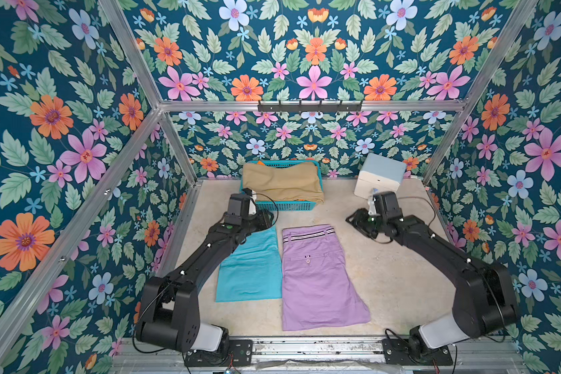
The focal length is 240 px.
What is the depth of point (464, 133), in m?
0.99
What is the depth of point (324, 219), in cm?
107.5
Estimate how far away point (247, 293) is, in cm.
85.9
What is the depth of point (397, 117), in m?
1.01
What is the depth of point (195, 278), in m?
0.47
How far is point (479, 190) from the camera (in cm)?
91.6
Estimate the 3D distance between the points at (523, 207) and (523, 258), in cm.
15.4
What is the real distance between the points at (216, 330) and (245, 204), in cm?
33.8
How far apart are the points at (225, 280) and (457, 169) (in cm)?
104.0
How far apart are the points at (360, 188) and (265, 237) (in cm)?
47.7
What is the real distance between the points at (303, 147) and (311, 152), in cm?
4.8
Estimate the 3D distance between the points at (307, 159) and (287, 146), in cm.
11.6
